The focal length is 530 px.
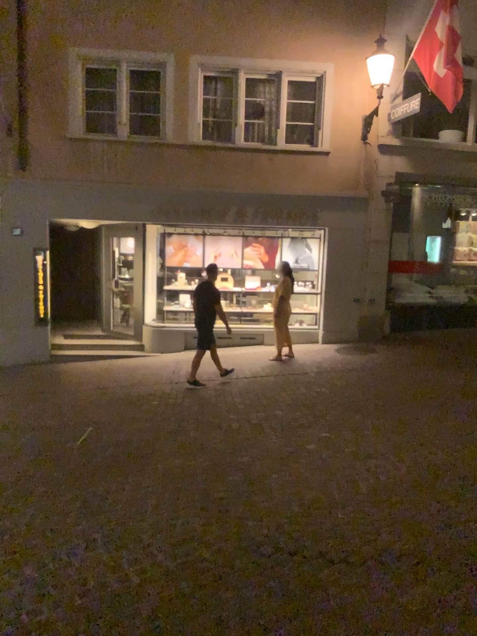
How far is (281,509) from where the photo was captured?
356cm

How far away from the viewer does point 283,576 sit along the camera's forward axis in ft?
9.13

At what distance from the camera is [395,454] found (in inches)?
174

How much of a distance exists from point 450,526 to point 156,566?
5.77 feet

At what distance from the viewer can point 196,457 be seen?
4641mm

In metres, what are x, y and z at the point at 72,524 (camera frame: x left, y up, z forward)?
(1.08, -1.39, 3.47)

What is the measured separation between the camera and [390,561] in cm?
287

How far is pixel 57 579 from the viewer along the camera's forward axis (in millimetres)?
2850

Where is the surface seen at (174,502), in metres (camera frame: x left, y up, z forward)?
(0.45, -1.35, 3.75)

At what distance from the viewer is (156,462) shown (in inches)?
180

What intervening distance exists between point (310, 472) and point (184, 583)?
1.66 meters

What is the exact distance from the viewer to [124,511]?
11.9 feet

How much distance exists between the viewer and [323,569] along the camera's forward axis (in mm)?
2834

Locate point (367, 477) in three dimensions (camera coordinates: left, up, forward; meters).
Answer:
(-0.98, -1.25, 4.01)
